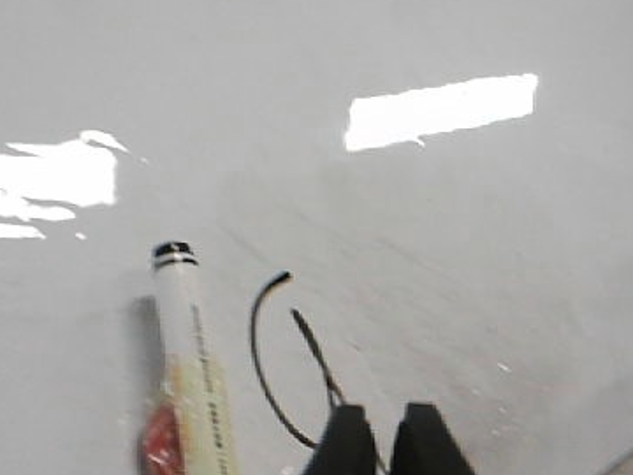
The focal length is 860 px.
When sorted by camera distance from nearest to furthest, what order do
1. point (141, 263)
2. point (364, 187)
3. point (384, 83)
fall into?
1. point (141, 263)
2. point (364, 187)
3. point (384, 83)

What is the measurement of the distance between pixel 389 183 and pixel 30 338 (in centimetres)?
19.1

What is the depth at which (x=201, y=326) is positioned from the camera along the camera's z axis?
288 mm

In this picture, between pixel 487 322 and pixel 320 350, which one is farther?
pixel 487 322

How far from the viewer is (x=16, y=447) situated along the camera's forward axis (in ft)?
0.875

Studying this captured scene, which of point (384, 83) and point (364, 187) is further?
point (384, 83)

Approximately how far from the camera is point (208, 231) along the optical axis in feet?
1.125

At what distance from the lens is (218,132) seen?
0.371 meters

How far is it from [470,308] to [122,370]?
17.5 centimetres

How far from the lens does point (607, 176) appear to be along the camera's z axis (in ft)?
1.747

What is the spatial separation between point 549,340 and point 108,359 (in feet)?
0.742

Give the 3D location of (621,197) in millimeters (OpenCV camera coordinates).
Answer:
(190, -25, 529)

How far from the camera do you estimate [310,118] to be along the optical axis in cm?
40.6

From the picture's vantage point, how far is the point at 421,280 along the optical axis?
0.396m

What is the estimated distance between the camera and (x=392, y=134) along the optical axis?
0.436 meters

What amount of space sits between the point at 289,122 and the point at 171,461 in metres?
0.176

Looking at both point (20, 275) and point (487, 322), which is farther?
point (487, 322)

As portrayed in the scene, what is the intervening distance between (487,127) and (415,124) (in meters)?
0.057

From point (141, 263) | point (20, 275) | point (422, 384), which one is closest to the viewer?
point (20, 275)

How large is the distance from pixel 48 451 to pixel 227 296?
8.9cm

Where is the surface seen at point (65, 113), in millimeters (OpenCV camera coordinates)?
(-93, -46, 333)

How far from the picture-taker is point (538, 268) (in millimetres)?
449

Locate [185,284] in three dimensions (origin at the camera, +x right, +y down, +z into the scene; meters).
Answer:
(-0.043, 0.015, 0.294)
